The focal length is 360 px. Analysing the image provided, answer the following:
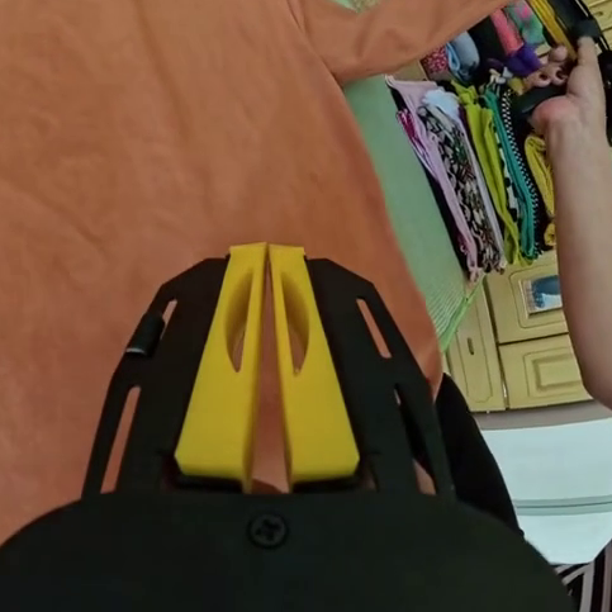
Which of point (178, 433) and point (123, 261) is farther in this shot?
point (123, 261)

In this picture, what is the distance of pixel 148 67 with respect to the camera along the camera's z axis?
0.810ft

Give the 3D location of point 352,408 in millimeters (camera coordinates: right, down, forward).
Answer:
(11, 23, 77)

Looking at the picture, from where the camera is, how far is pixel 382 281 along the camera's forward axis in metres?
0.470

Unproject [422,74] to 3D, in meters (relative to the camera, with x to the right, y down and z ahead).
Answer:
(0.431, -0.791, 1.045)

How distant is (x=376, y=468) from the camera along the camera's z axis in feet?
0.219

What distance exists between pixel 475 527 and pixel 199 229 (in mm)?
268

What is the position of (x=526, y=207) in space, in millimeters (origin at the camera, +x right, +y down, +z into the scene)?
(511, -210, 713)

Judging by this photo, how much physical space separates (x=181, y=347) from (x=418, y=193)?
0.730 meters

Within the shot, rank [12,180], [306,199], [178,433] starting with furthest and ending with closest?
[306,199]
[12,180]
[178,433]

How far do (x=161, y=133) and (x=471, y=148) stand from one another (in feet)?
2.359

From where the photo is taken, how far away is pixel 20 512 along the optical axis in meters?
0.142

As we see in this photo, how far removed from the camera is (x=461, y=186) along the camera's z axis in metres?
0.771

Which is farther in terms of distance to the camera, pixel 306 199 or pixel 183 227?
pixel 306 199

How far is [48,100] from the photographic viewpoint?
182 millimetres

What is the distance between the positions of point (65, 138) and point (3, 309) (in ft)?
0.415

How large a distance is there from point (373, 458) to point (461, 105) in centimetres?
87.5

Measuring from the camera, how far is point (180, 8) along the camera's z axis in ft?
0.903

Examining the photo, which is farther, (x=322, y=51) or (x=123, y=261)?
(x=322, y=51)

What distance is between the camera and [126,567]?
0.043 metres

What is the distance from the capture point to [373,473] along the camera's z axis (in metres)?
0.067

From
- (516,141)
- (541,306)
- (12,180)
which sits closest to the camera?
(12,180)

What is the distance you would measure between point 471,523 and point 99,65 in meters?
0.340
